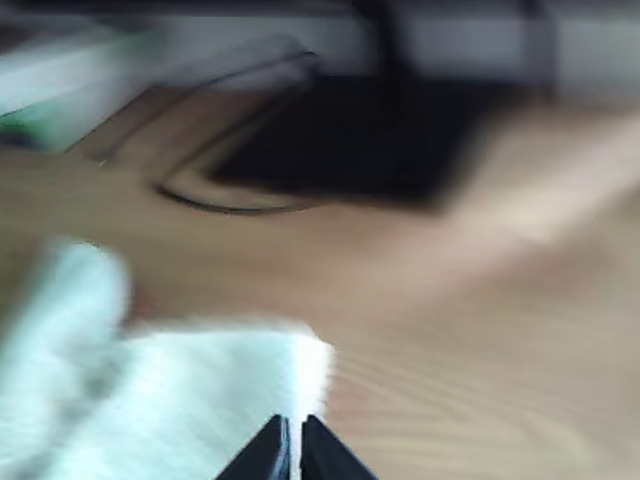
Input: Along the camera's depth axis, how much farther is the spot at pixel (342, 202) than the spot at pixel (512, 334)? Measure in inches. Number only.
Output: 4.6
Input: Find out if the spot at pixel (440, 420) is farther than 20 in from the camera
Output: No.
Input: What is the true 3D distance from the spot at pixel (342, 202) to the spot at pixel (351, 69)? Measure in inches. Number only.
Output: 7.8
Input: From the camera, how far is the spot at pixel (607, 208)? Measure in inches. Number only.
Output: 16.0
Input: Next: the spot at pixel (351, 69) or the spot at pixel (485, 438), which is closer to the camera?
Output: spot at pixel (485, 438)
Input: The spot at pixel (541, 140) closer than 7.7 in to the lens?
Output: No.
